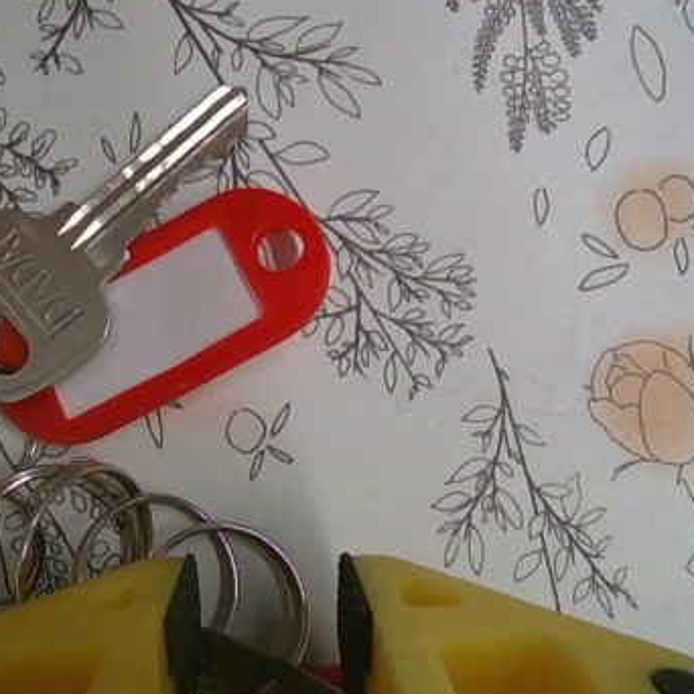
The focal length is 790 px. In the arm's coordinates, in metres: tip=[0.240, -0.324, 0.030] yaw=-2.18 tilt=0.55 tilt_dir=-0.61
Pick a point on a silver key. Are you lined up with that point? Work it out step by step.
Silver key: at (43, 270)
Going straight down, the gripper lands at: (271, 564)
Offset right in the picture ~ -0.031 m
Offset up in the picture ~ 0.041 m
Picture right, in the arm's axes = (cos(yaw), sin(yaw)) = (cos(-2.18), sin(-2.18)) = (-0.572, -0.820)
Picture up, in the arm's axes = (-sin(yaw), cos(yaw)) = (0.820, -0.572)
Move = offset right * picture right + offset up * picture up = -0.031 * (-0.572, -0.820) + 0.041 * (0.820, -0.572) = (0.051, 0.002) m
New position = tip + move = (0.240, -0.324) + (0.051, 0.002) = (0.291, -0.322) m
Distance to move = sqrt(0.051**2 + 0.002**2) = 0.051 m
Lined up (within 0.02 m)? 0.051 >= 0.02, so no
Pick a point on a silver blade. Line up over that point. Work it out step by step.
Silver blade: at (112, 216)
Going straight down, the gripper lands at: (271, 564)
Offset right in the picture ~ -0.021 m
Offset up in the picture ~ 0.048 m
Picture right, in the arm's axes = (cos(yaw), sin(yaw)) = (cos(-2.18), sin(-2.18)) = (-0.572, -0.820)
Picture up, in the arm's axes = (-sin(yaw), cos(yaw)) = (0.820, -0.572)
Move = offset right * picture right + offset up * picture up = -0.021 * (-0.572, -0.820) + 0.048 * (0.820, -0.572) = (0.051, -0.010) m
New position = tip + move = (0.240, -0.324) + (0.051, -0.010) = (0.291, -0.334) m
Distance to move = sqrt(0.051**2 + (-0.010)**2) = 0.052 m
Lined up already (within 0.02 m)? 0.052 >= 0.02, so no
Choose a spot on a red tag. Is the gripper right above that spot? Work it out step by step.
Red tag: at (224, 281)
Going straight down, the gripper lands at: (271, 564)
Offset right in the picture ~ -0.006 m
Offset up in the picture ~ 0.038 m
Picture right, in the arm's axes = (cos(yaw), sin(yaw)) = (cos(-2.18), sin(-2.18)) = (-0.572, -0.820)
Picture up, in the arm's axes = (-sin(yaw), cos(yaw)) = (0.820, -0.572)
Move = offset right * picture right + offset up * picture up = -0.006 * (-0.572, -0.820) + 0.038 * (0.820, -0.572) = (0.035, -0.017) m
New position = tip + move = (0.240, -0.324) + (0.035, -0.017) = (0.275, -0.341) m
Distance to move = sqrt(0.035**2 + (-0.017)**2) = 0.039 m
Lined up (within 0.02 m)? 0.039 >= 0.02, so no
